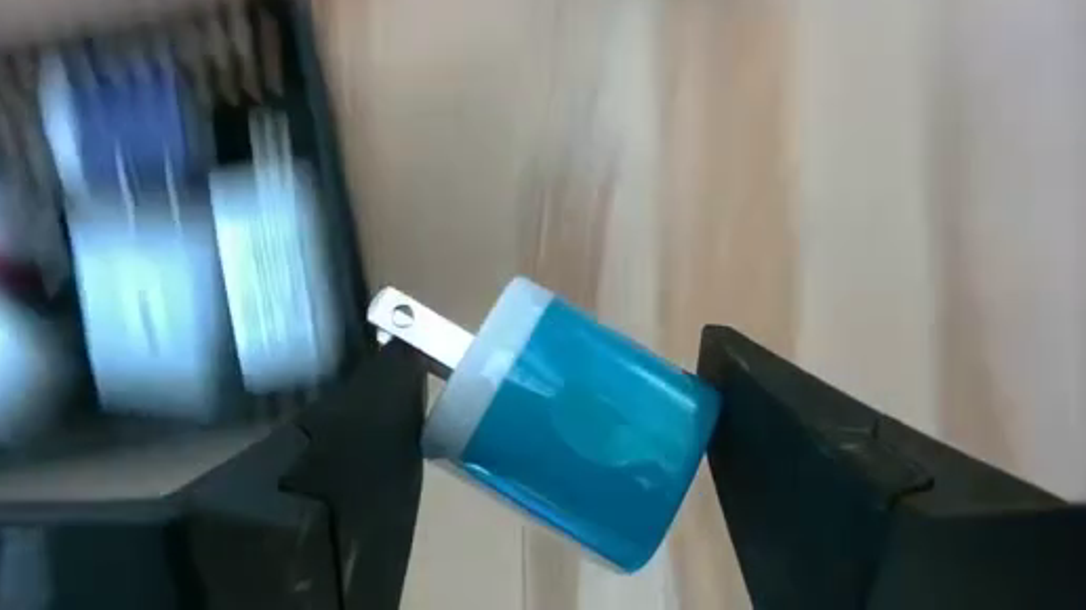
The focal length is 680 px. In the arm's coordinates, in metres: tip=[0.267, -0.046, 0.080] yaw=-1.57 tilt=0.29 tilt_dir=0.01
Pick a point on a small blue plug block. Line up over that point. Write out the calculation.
Small blue plug block: at (565, 425)
Spot straight below the gripper: (565, 356)
Gap right in the image: about -0.002 m
Gap up in the image: about -0.003 m
Image right, in the arm's axes = (cos(yaw), sin(yaw)) = (cos(-1.57), sin(-1.57)) = (0.001, -1.000)
Image up, in the arm's axes = (-sin(yaw), cos(yaw)) = (1.000, 0.001)
Move = gap right * image right + gap up * image up = -0.002 * (0.001, -1.000) + (-0.003) * (1.000, 0.001) = (-0.003, 0.002) m
New position = tip + move = (0.267, -0.046) + (-0.003, 0.002) = (0.264, -0.044) m
Length of the move = sqrt((-0.003)^2 + 0.002^2) = 0.004 m
Lined up already (within 0.02 m)? 0.004 < 0.02, so yes
